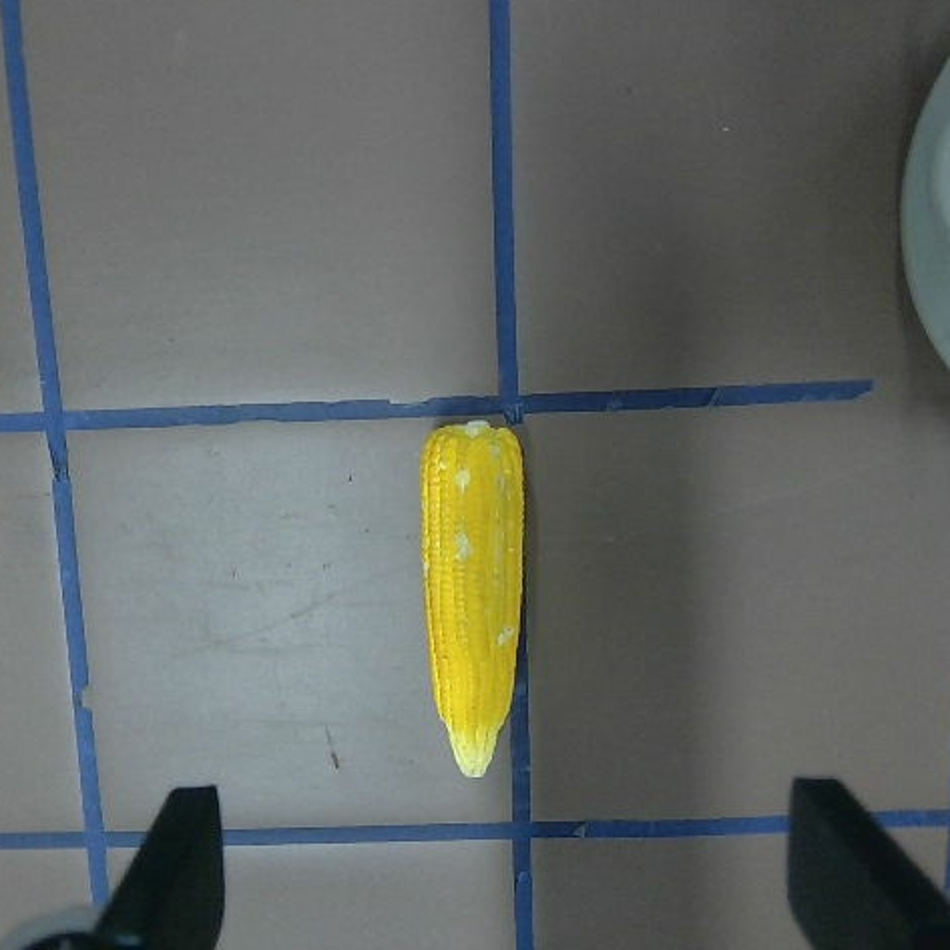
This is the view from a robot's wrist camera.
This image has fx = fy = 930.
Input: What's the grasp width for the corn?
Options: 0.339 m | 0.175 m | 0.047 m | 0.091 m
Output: 0.047 m
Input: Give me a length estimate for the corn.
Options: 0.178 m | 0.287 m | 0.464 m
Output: 0.178 m
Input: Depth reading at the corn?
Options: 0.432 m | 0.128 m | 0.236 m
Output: 0.432 m
